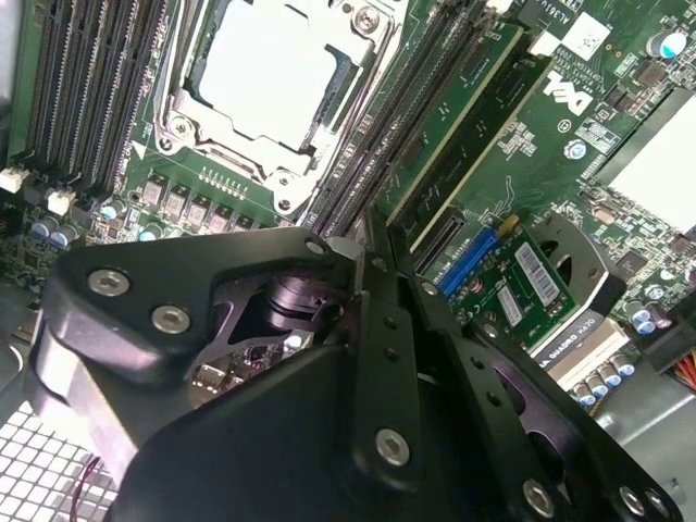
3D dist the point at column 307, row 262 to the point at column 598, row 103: 5 in
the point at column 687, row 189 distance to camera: 7 in
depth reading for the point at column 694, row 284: 8 in
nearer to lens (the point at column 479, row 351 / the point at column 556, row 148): the point at column 479, row 351
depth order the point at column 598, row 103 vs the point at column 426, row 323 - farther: the point at column 598, row 103
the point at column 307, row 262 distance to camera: 4 in
